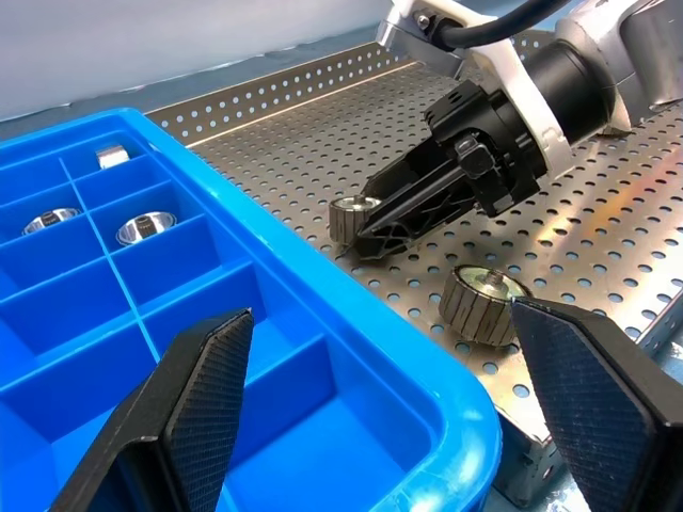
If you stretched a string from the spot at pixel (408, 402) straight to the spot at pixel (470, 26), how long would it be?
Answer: 0.147 m
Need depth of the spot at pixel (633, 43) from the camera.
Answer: 0.165 m
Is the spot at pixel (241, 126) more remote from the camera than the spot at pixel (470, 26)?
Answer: yes
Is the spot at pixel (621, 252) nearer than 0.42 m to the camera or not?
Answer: yes
